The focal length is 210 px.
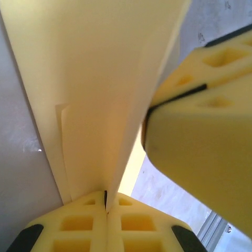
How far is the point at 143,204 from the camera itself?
7.9 cm

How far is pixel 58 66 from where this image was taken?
0.066 metres

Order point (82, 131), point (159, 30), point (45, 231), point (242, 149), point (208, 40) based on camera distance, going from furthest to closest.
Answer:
1. point (208, 40)
2. point (159, 30)
3. point (82, 131)
4. point (45, 231)
5. point (242, 149)

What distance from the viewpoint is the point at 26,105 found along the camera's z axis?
0.060 meters

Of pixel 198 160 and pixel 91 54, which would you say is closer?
pixel 198 160

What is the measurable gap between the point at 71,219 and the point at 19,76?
0.050 metres

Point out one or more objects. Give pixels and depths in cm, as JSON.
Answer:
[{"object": "folded paper", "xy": [98, 79], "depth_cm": 8.1}]

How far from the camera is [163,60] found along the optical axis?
121mm

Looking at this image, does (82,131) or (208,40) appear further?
(208,40)

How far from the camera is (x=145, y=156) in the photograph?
0.118 meters

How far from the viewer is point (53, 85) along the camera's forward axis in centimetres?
6.6

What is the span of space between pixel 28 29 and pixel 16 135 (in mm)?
31

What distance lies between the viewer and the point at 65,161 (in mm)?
76

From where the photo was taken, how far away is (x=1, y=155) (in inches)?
2.25

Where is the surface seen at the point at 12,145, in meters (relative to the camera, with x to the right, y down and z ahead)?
(-0.034, 0.006, 0.059)

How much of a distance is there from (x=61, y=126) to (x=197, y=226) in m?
0.208

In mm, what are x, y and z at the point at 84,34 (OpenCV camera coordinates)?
(-15, -33, 73)

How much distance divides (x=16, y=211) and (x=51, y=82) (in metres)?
0.044
